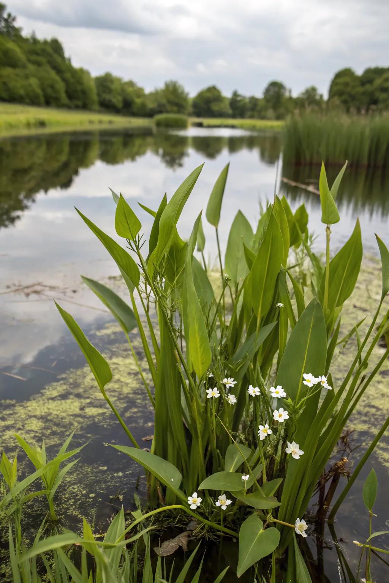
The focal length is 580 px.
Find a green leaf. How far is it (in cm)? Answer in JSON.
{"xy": [195, 315], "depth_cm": 79.6}
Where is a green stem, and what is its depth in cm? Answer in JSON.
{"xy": [178, 508], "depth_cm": 81.9}
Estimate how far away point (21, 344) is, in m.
0.93
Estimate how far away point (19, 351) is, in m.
0.92
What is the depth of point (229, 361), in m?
0.82
